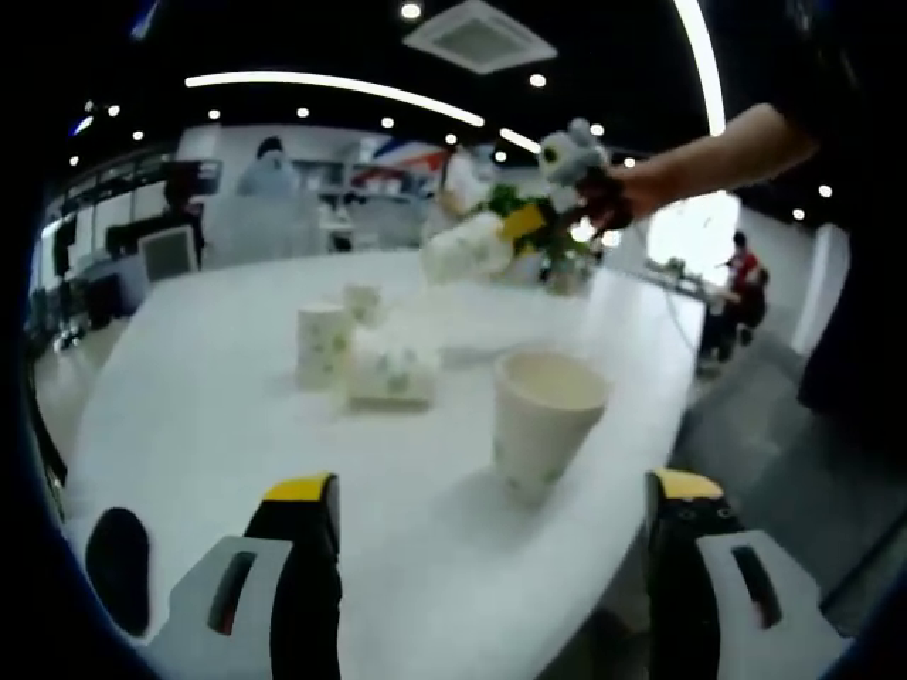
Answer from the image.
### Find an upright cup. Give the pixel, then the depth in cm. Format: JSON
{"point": [547, 418], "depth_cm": 16}

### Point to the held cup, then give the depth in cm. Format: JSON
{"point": [465, 248], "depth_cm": 30}

